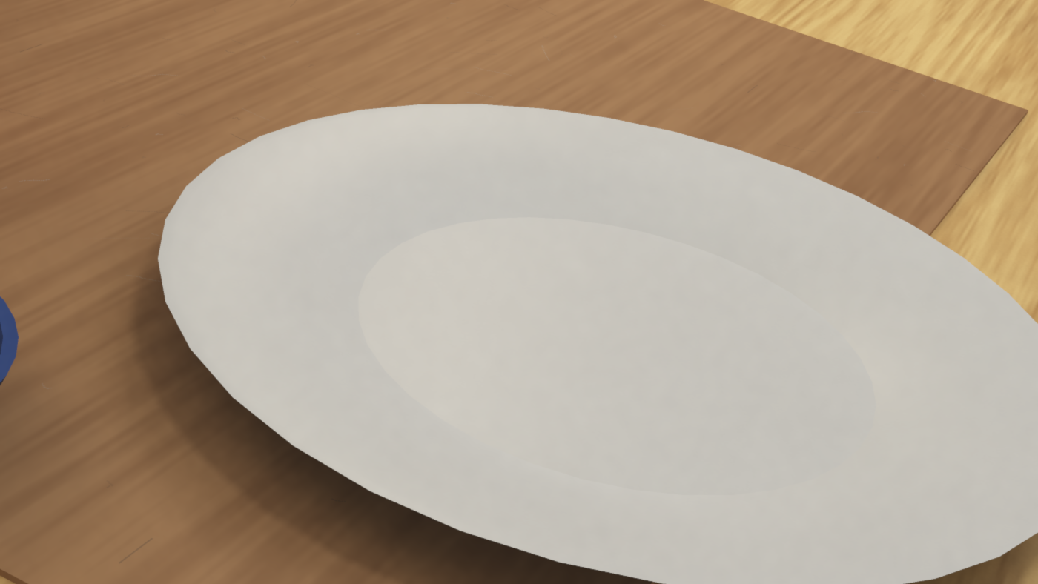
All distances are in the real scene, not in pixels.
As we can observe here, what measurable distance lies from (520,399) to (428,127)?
12.7cm

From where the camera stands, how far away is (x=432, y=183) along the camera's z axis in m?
0.491

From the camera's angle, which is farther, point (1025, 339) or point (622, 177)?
point (622, 177)

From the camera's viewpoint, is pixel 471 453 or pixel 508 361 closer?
pixel 471 453

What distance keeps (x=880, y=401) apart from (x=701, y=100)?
0.649 ft

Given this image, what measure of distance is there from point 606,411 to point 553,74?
0.221m

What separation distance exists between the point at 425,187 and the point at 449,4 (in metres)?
0.179

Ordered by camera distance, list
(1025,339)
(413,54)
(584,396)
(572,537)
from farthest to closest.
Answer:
(413,54) > (1025,339) > (584,396) > (572,537)

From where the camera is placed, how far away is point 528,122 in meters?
0.526

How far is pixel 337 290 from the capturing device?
434mm

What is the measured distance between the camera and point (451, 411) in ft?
1.310

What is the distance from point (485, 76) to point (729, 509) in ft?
0.825

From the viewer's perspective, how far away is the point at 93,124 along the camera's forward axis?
504 mm

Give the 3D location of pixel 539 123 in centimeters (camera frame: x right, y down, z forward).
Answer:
(0.6, -5.0, 52.7)

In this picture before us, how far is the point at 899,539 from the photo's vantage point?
1.214ft

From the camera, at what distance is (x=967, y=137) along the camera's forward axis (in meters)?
0.630

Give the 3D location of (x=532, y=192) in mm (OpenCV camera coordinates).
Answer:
(4, -28, 503)

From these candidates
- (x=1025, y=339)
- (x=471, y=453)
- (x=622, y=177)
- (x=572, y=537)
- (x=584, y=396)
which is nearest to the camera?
(x=572, y=537)

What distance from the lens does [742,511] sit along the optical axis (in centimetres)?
37.9

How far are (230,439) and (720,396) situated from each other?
0.395 feet

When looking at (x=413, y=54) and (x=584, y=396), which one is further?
(x=413, y=54)

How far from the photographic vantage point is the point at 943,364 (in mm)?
451

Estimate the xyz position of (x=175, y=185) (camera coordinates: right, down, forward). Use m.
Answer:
(-0.093, -0.029, 0.481)
